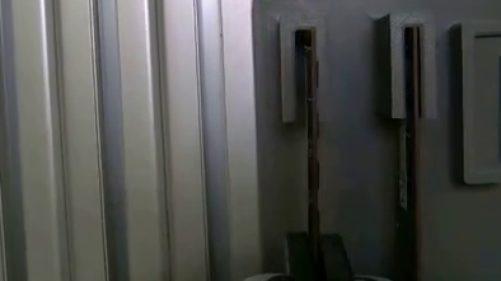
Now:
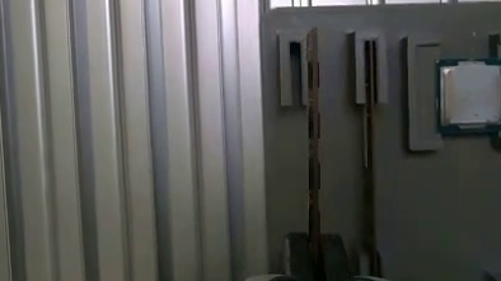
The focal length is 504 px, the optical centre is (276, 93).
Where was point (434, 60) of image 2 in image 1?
[499, 56]
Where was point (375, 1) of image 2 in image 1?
out of view
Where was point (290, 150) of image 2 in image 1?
[295, 183]
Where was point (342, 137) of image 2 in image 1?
[368, 165]
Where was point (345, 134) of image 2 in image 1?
[372, 160]
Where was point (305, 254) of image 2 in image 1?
on the gripper
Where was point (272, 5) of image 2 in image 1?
out of view
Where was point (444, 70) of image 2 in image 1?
out of view
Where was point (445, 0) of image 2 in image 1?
out of view
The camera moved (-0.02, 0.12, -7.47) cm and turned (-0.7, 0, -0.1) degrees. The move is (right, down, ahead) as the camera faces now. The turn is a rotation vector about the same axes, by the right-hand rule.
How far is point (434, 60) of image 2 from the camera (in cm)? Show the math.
In image 1: (499, 56)
Lens distortion: small
Without the rotation = (499, 56) rotated by (0.7, 0, 0.1) degrees = (499, 50)
Shift in x = 499 − 434 = 65 px
Pixels from centre = 499 − 276 = 223 px
Depth = (focal length × move right − pixels from centre × move ahead) ÷ shift = (504 × (-0.02) − 223 × (-7.47)) ÷ 65 = (-10.08 − (-1665.81)) ÷ 65 = 1655.73 ÷ 65 = 25.5 cm
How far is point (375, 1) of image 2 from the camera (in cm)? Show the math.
In image 1: out of view, so can't triangulate
Depth ≈ 26.6 cm
